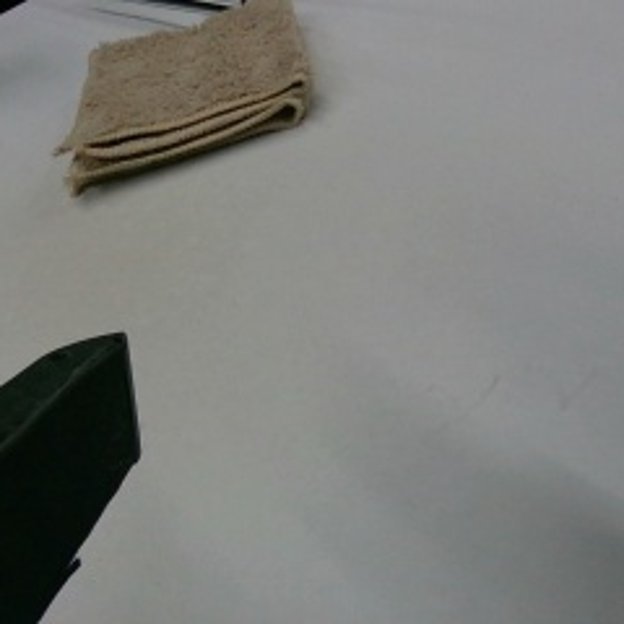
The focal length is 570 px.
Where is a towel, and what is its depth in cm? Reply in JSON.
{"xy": [196, 87], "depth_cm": 28.7}
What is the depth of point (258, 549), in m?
0.14
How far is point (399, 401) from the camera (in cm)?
16.0
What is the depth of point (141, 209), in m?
0.26
